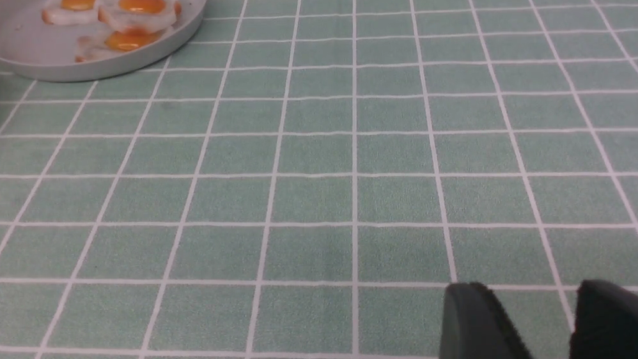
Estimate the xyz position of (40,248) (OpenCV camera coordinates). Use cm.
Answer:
(-15.3, 3.8, 31.4)

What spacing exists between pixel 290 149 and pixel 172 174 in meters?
0.075

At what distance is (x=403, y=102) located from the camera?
1.309 feet

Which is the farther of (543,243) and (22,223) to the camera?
(22,223)

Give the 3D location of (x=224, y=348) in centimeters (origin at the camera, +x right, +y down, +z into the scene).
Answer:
(-4.3, 7.8, 26.4)

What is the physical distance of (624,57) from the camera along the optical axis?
0.426m

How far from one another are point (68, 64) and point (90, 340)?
9.28 inches

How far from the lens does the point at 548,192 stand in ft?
1.077

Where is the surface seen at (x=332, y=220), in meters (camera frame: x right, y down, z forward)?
(0.008, 0.022, 0.320)

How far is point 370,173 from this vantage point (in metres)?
0.347

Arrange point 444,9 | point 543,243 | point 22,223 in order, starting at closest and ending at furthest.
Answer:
point 543,243
point 22,223
point 444,9

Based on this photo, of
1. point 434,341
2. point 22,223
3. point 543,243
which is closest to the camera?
point 434,341

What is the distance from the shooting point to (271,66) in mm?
442

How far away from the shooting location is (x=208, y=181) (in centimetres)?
34.9

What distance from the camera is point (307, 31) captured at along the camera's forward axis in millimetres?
479

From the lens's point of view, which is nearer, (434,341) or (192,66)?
(434,341)

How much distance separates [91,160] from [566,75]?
32.6cm

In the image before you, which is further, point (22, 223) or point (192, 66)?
point (192, 66)

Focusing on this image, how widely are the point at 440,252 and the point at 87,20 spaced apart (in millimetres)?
374

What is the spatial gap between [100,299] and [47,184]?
0.343ft

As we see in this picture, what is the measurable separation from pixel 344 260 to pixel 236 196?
8.0 centimetres

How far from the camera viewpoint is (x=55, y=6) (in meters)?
0.515

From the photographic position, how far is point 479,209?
0.321m
